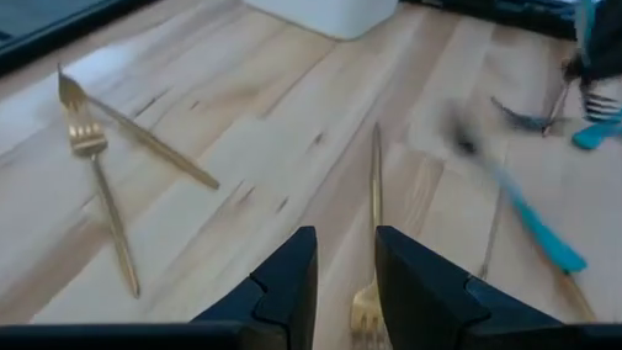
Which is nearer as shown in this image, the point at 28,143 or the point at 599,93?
the point at 28,143

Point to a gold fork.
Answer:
[373,259]

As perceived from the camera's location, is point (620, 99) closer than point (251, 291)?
No

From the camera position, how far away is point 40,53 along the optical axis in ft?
1.31

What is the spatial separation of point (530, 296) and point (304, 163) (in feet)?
0.59

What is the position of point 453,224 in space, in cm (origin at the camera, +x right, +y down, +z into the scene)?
(10.1, 3.5, 28.1)

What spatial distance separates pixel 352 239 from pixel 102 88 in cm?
27.8

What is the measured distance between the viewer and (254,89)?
383 mm

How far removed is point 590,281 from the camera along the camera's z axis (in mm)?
255

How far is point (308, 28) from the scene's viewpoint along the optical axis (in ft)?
1.55

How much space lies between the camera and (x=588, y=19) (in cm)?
20.8

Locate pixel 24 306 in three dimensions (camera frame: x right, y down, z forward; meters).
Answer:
(-0.163, 0.074, 0.223)

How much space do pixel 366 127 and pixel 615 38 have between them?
18.7 cm

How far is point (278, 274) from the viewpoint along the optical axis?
0.08 metres

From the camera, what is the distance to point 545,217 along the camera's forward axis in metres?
0.29

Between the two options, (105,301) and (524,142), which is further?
(524,142)

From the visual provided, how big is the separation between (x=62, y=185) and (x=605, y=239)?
0.39 meters

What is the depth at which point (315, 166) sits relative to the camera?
0.31m
